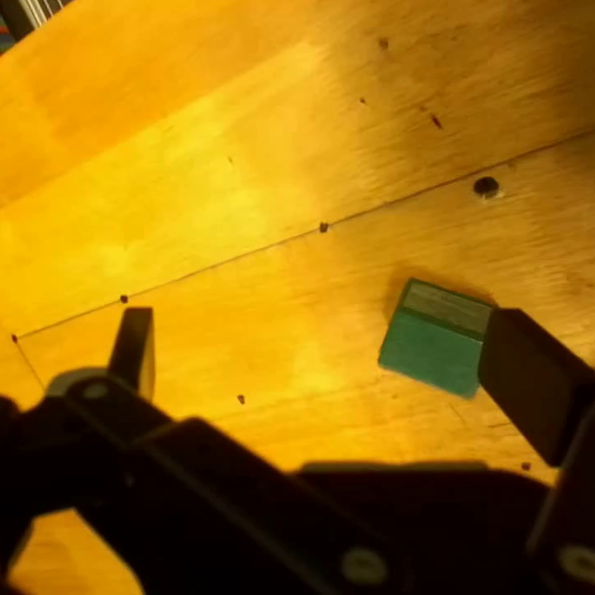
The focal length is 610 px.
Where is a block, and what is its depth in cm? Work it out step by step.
Location: (435, 335)
Edges: (424, 383), (455, 292)
Apparent size = √((455 − 424)² + (383 − 292)²) = 96 px
True size ≈ 4.3 cm
Depth = focal length × true size / apparent size = 610 × 4.3 / 96 = 27.3 cm
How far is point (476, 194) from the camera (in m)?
0.26
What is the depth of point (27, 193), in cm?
36.7
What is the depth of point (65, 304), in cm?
38.9
